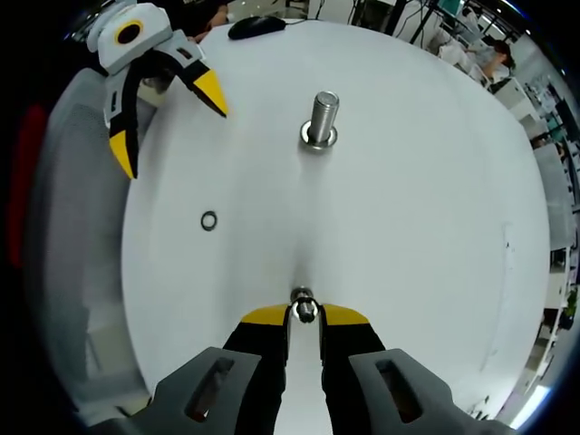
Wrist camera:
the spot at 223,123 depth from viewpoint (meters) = 0.186
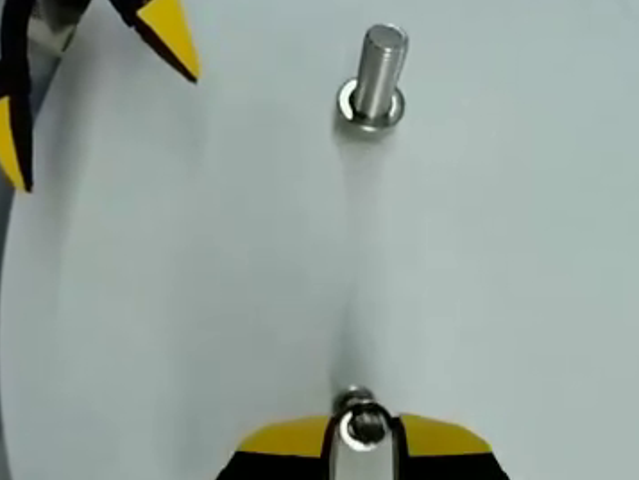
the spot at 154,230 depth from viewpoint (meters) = 0.185
